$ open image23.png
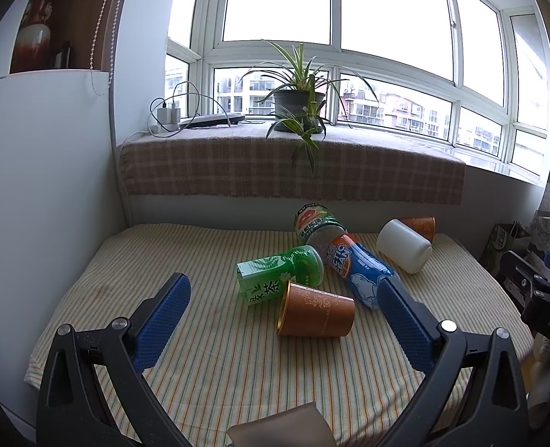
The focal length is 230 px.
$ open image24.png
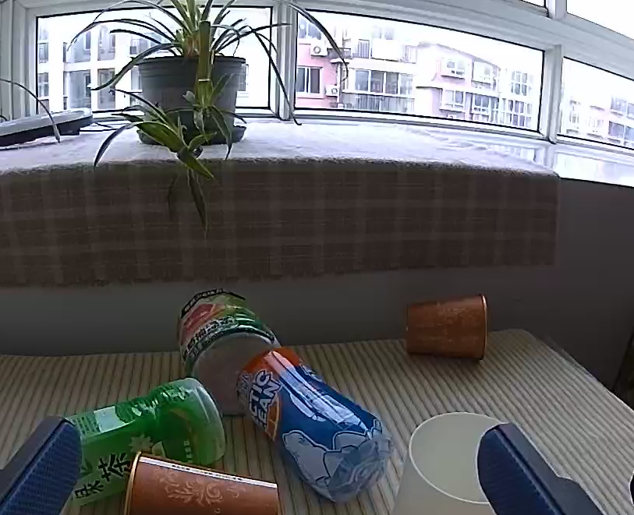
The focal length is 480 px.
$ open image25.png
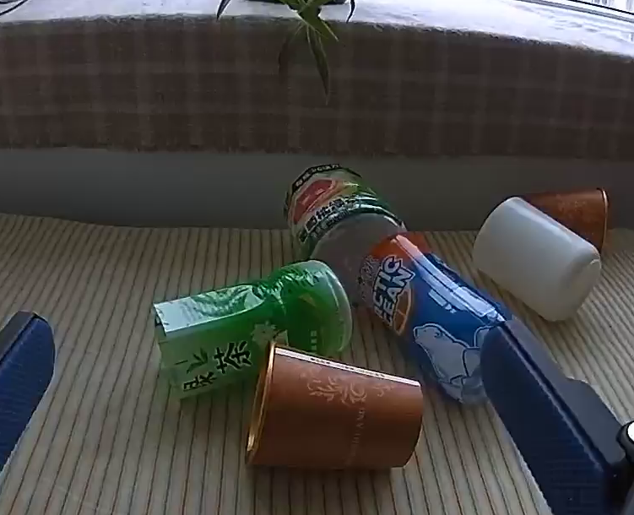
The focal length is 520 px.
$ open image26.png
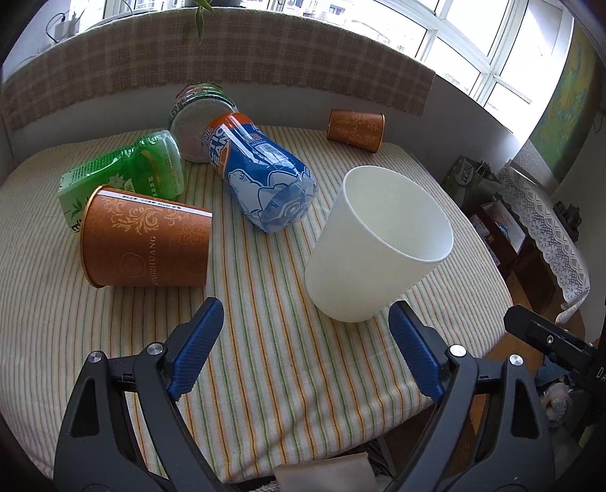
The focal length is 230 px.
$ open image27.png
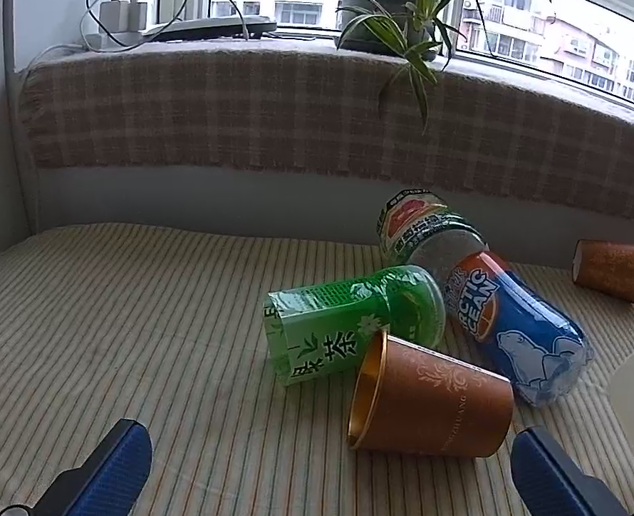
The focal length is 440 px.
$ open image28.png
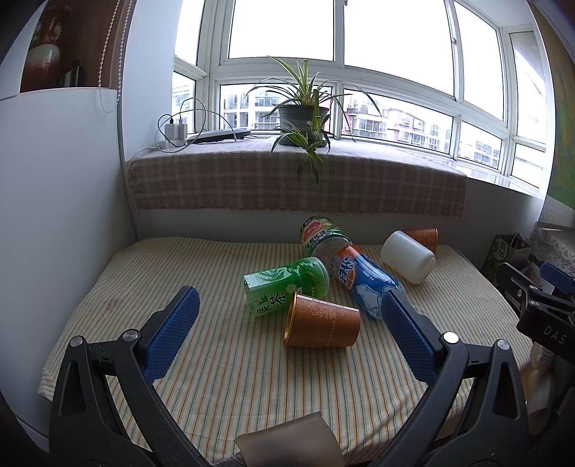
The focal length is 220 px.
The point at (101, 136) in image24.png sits 65.0 centimeters from the camera.
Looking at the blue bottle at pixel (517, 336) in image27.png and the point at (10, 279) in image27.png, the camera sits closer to the blue bottle at pixel (517, 336) in image27.png.
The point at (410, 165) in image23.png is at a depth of 47.3 centimeters.
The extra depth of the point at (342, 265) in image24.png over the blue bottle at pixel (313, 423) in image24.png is 24.8 centimeters.
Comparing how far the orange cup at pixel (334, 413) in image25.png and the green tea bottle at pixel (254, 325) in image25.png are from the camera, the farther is the green tea bottle.
